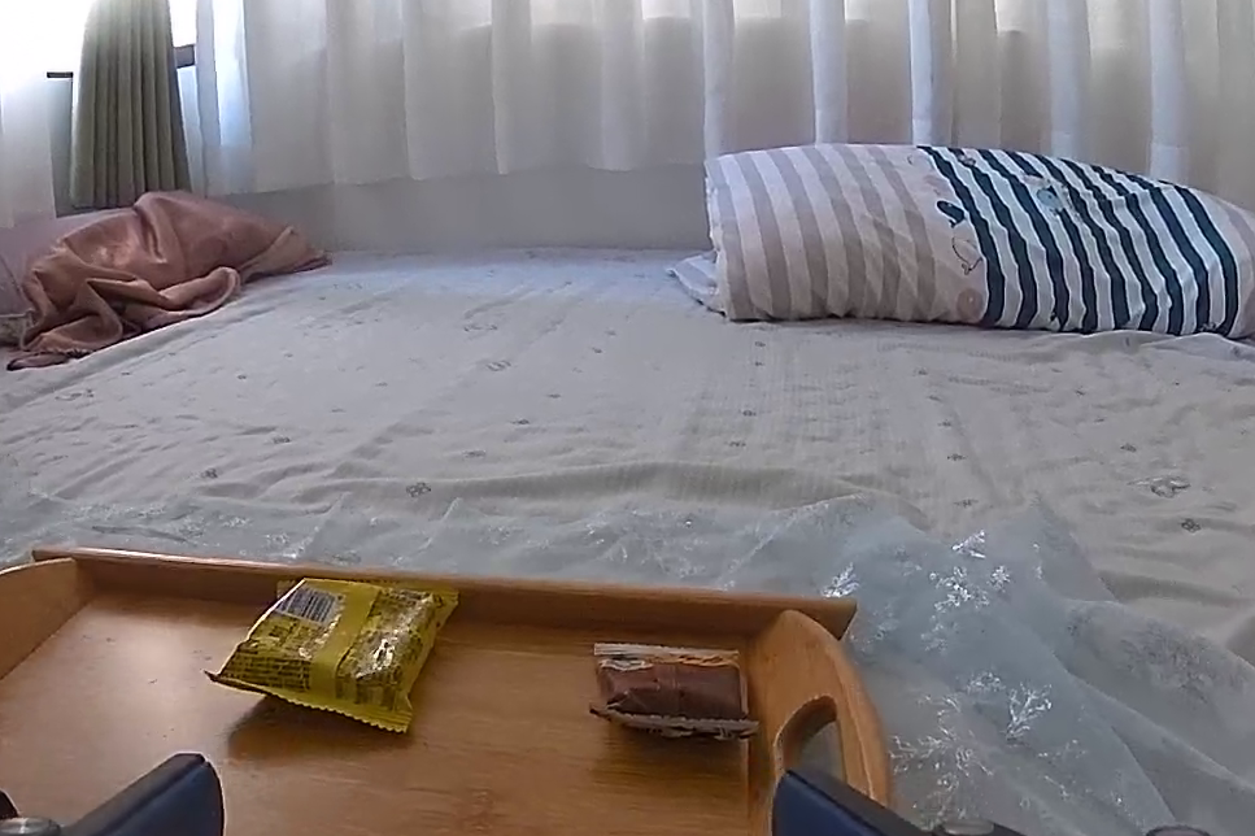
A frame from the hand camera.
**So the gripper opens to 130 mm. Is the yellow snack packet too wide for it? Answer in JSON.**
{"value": false}

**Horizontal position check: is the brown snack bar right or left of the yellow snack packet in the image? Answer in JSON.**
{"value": "right"}

